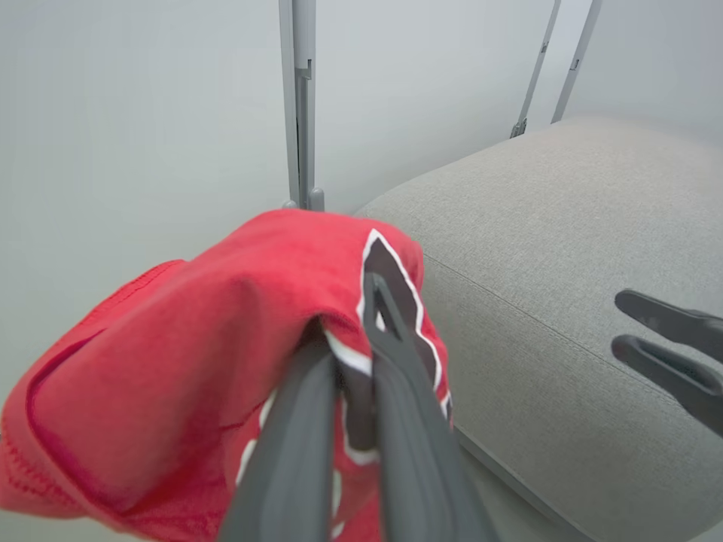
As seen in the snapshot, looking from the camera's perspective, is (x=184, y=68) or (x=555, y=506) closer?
(x=555, y=506)

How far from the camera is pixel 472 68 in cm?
100.7

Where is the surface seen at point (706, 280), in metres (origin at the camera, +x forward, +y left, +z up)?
(0.414, -0.401, -0.011)

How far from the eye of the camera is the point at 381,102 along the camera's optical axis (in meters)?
0.817

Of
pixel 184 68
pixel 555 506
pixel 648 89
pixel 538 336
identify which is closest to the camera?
pixel 538 336

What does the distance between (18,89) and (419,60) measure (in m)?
0.747

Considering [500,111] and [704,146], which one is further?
[500,111]

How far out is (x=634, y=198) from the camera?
55.4cm

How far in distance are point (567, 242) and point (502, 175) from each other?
19.6cm

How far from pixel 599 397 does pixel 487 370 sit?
0.115m

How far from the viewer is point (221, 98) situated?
1.822ft

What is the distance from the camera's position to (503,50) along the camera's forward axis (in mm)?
1082

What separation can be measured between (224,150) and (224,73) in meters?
0.118

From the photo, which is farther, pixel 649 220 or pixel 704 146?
pixel 704 146

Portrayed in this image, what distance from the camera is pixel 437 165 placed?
3.732 ft

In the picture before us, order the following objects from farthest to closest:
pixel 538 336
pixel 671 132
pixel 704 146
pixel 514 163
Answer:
pixel 671 132, pixel 704 146, pixel 514 163, pixel 538 336

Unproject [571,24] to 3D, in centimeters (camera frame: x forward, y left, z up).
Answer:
(115.0, -69.1, 81.0)

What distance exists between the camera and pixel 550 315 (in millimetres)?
393

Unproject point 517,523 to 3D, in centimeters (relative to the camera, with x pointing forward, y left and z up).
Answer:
(53.0, -22.5, -36.6)

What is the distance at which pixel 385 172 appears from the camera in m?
0.958

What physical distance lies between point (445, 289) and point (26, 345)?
593mm

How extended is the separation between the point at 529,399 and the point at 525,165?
0.422m

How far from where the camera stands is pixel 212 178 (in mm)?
607
